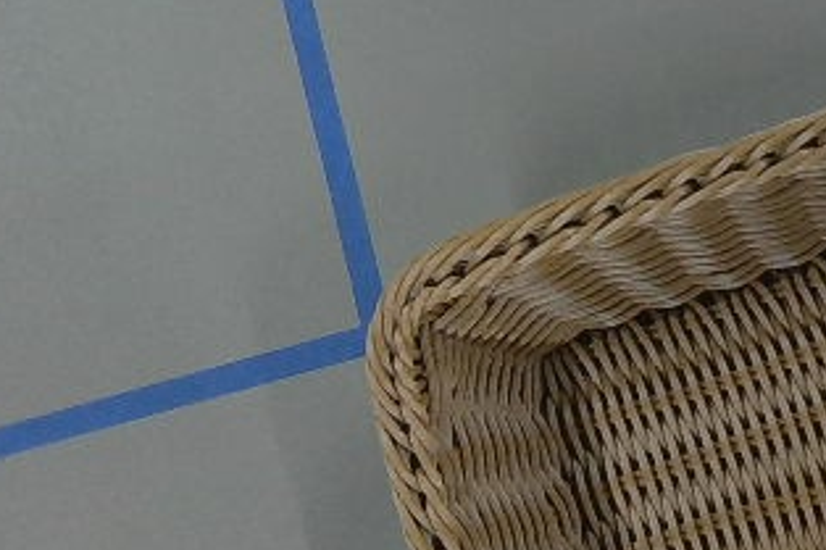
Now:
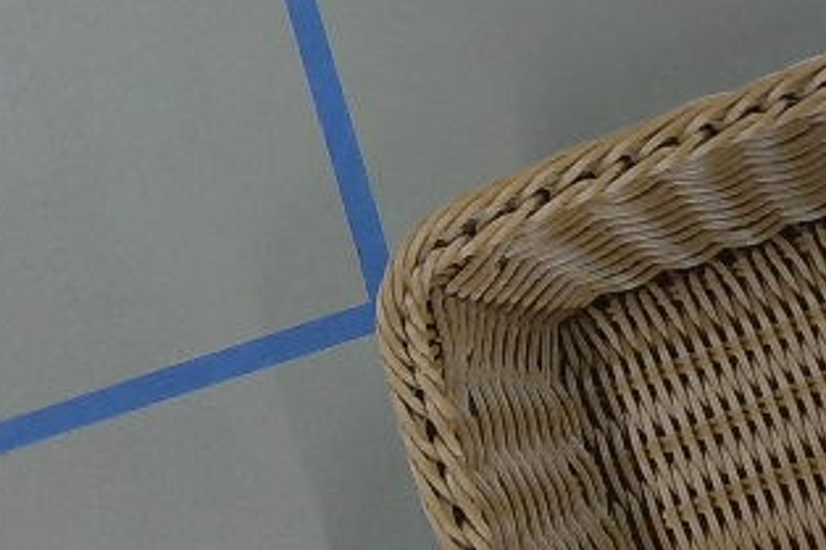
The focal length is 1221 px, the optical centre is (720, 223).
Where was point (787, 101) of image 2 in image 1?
[770, 159]
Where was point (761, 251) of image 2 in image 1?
[739, 295]
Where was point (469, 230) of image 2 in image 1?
[459, 271]
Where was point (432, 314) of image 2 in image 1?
[420, 350]
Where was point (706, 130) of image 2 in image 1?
[690, 184]
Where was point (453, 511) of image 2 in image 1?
[432, 541]
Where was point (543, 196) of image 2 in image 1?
[531, 241]
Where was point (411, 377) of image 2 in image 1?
[397, 411]
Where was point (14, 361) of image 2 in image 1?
[14, 369]
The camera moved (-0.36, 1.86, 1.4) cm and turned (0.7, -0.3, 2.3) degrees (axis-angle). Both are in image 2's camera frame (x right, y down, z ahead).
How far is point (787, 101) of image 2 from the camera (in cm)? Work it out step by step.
Same point in image 1: (770, 159)
Lens distortion: small
With the camera's turn undone = (770, 159) rotated by (-0.7, 0.3, -2.3) degrees = (774, 172)
Disparity in y = 172 - 101 = 71 px
Pixels from centre = 172 - 223 = -51 px
Depth = (focal length * move down - pixels from centre * move ahead) / disparity = (1221 * 1.86 - (-51) * 1.4) / 71 = (2271.06 - (-71.4)) / 71 = 2342.46 / 71 = 33.0 cm
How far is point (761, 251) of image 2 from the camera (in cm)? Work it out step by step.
Same point in image 1: (739, 295)
Lens distortion: small
With the camera's turn undone = (739, 295) rotated by (-0.7, 0.3, -2.3) degrees = (749, 309)
Disparity in y = 309 - 251 = 58 px
Pixels from centre = 309 - 223 = 86 px
Depth = (focal length * move down - pixels from centre * move ahead) / disparity = (1221 * 1.86 - 86 * 1.4) / 58 = (2271.06 - 120.4) / 58 = 2150.66 / 58 = 37.1 cm
